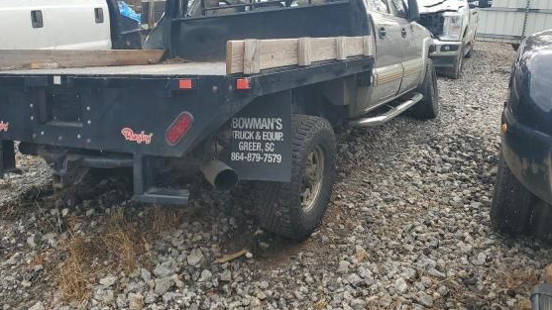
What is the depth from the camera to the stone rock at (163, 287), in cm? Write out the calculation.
Edge pixels: (154, 284), (173, 284)
Actual span across the line of sight ≈ 10.6 cm
Apparent span = 173 − 154 = 19 px
Focal length ≈ 520 px
Depth = focal length × actual span ÷ apparent span = 520 × 10.6 ÷ 19 = 290.1 cm
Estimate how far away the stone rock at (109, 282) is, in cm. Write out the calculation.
Edge pixels: (99, 283), (117, 277)
Actual span across the line of sight ≈ 11.0 cm
Apparent span = √((117 − 99)² + (283 − 277)²) = 19 px
Depth = focal length × actual span ÷ apparent span = 520 × 11.0 ÷ 19 = 301.1 cm
